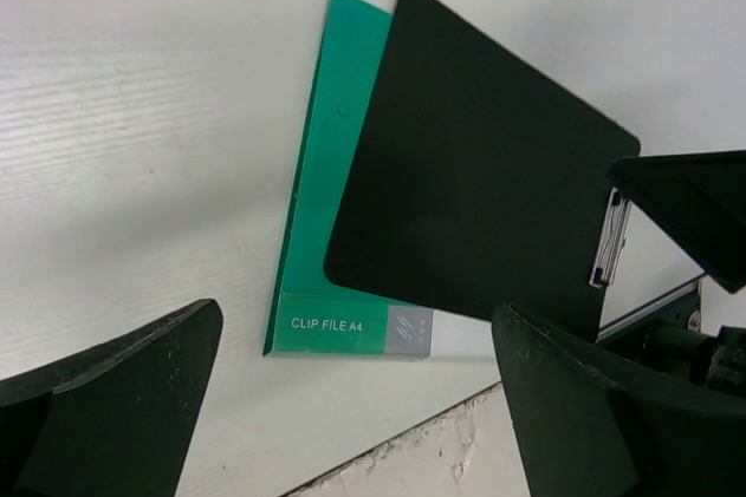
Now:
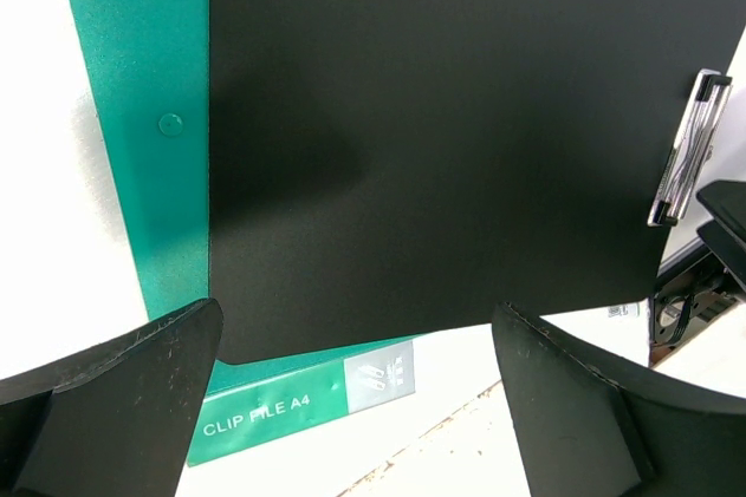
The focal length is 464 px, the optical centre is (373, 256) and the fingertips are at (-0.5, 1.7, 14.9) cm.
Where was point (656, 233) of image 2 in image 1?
[595, 292]
